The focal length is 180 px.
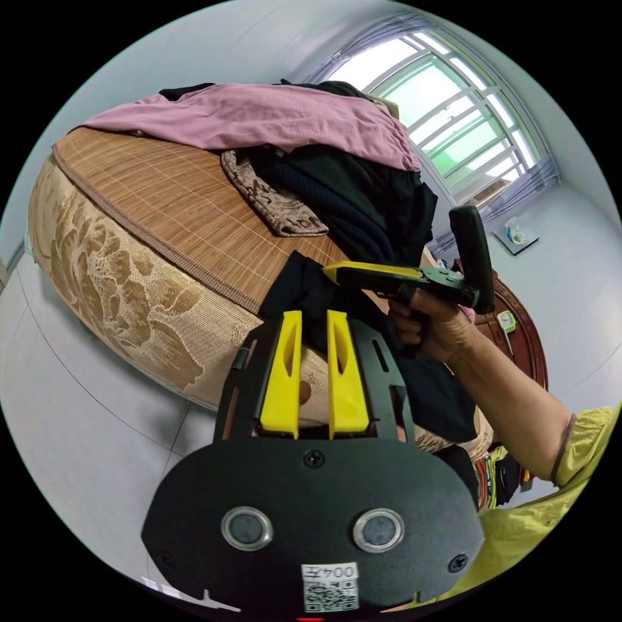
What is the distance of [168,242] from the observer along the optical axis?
0.202 meters

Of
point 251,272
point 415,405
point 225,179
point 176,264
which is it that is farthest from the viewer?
point 415,405

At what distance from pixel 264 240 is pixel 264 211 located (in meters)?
0.076

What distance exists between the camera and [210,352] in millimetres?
228

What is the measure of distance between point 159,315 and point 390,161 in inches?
28.84

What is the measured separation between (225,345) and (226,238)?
0.179 meters

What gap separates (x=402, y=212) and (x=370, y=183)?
0.531ft

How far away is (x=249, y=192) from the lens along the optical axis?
13.37 inches

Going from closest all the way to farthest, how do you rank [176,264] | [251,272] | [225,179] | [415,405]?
[176,264] → [251,272] → [225,179] → [415,405]

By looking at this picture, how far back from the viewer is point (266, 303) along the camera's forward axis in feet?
0.865

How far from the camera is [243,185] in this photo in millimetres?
339

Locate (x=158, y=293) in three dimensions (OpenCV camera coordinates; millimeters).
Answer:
(-209, -32, 192)

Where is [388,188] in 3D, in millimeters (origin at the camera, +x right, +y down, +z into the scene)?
(251, -432, 495)

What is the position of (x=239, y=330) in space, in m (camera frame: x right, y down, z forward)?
(-0.102, 0.018, 0.239)

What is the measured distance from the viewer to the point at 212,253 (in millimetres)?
245

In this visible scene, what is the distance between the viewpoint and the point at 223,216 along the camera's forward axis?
0.950 feet

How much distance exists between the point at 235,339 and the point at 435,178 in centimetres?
370.7

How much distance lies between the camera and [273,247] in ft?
1.105

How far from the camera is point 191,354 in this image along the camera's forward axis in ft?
0.731

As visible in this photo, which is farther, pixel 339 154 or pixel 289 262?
pixel 339 154

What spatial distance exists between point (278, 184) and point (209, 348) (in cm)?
46.2

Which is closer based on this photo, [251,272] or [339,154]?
[251,272]

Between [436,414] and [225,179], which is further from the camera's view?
[436,414]
